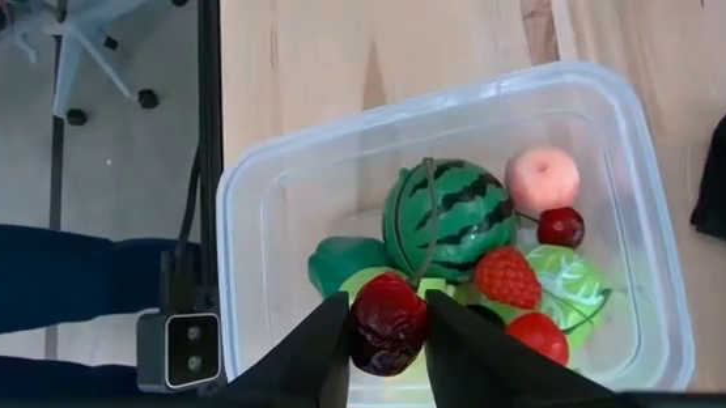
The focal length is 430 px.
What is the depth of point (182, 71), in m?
1.48
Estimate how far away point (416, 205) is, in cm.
18.4
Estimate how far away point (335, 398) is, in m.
0.08
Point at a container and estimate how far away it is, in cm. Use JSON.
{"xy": [267, 185], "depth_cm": 20.8}
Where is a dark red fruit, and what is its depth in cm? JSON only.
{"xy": [389, 322], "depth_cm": 9.6}
